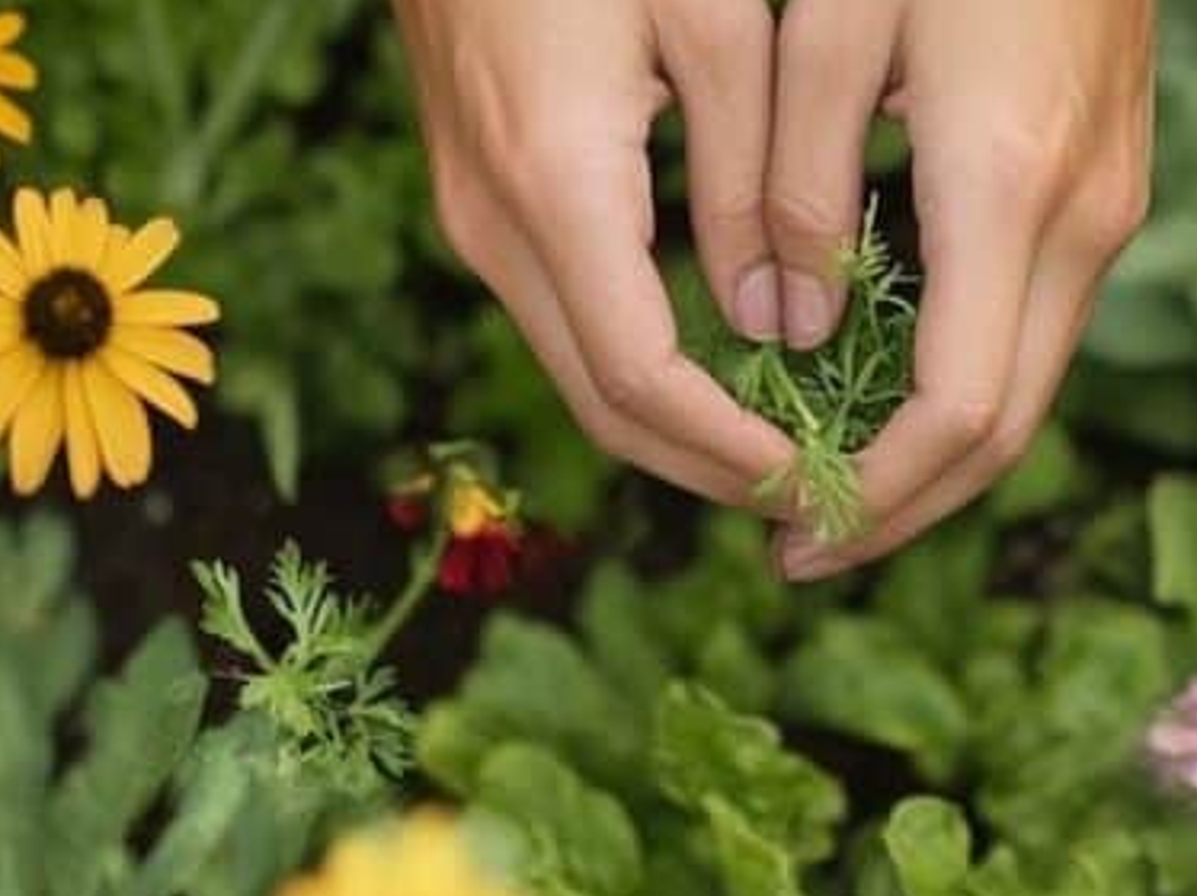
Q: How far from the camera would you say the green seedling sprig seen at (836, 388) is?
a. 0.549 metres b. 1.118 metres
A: b
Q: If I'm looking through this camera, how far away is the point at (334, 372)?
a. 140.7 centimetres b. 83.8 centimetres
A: a
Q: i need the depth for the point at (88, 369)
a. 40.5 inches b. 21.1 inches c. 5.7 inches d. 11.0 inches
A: a
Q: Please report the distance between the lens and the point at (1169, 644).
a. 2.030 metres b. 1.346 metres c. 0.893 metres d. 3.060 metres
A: b
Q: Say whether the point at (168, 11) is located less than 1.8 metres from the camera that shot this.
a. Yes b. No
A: a
